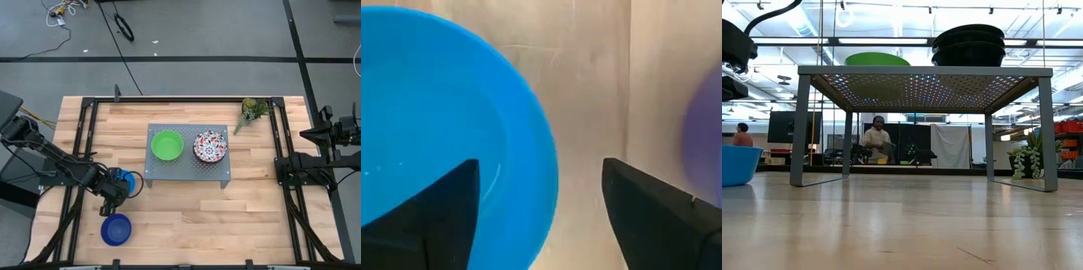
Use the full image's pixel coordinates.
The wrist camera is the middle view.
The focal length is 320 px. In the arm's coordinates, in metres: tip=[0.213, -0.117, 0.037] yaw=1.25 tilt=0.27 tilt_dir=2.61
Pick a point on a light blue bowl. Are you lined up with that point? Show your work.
Light blue bowl: pixel (380, 137)
Where the gripper would land: (541, 171)
Offset right in the picture ~ -0.071 m
Offset up in the picture ~ 0.008 m
Picture right, in the arm's axes = (cos(yaw), sin(yaw)) = (cos(1.25), sin(1.25)) = (0.315, 0.949)
Picture up, in the arm's axes = (-sin(yaw), cos(yaw)) = (-0.949, 0.315)
Move = offset right * picture right + offset up * picture up = -0.071 * (0.315, 0.949) + 0.008 * (-0.949, 0.315) = (-0.030, -0.065) m
Goal = tip + move = (0.213, -0.117) + (-0.030, -0.065) = (0.183, -0.182) m
Length of the move = sqrt((-0.030)**2 + (-0.065)**2) = 0.072 m
Lined up (within 0.02 m)? 0.072 >= 0.02, so no
